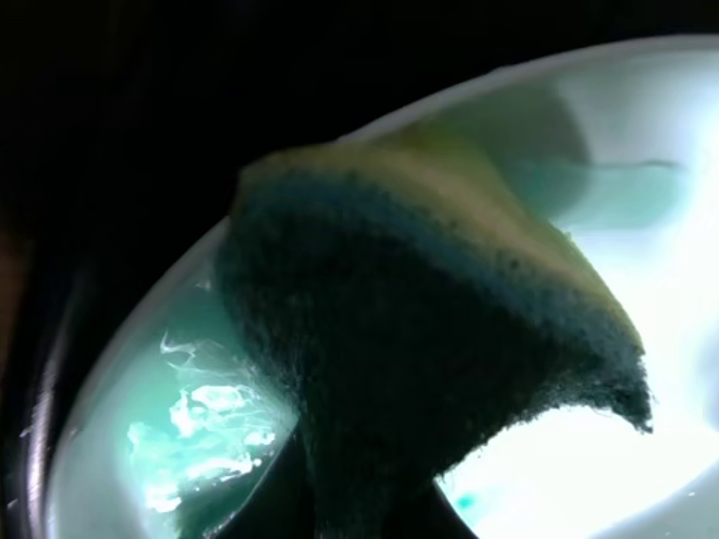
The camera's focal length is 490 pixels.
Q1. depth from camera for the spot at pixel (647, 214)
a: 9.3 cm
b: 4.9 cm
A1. a

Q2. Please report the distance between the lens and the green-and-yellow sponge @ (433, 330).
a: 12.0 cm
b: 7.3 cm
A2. b

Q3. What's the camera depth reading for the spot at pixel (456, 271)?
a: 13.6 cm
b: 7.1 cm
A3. b

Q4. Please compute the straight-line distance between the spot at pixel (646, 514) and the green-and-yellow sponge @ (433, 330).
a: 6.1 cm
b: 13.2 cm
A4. b

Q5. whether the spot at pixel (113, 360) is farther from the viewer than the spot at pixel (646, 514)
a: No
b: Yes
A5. a

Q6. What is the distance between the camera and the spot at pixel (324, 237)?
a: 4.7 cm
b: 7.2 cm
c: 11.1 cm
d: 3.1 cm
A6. b

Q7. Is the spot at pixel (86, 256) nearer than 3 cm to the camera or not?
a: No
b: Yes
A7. a

